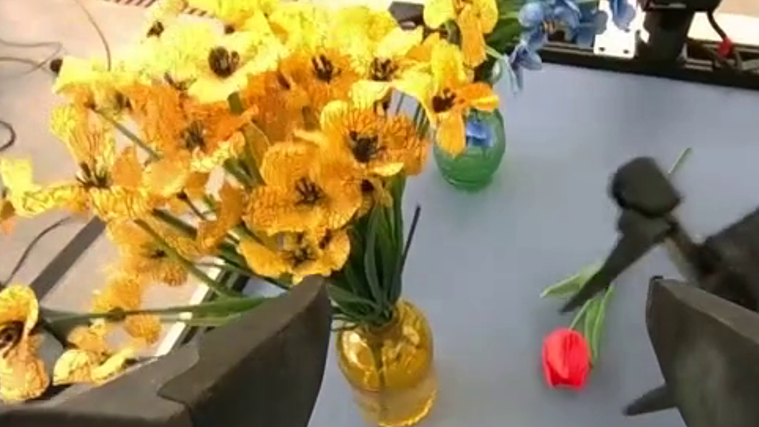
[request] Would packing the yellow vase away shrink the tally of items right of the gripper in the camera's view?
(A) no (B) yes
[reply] A
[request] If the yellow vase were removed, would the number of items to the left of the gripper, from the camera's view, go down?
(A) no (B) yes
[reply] B
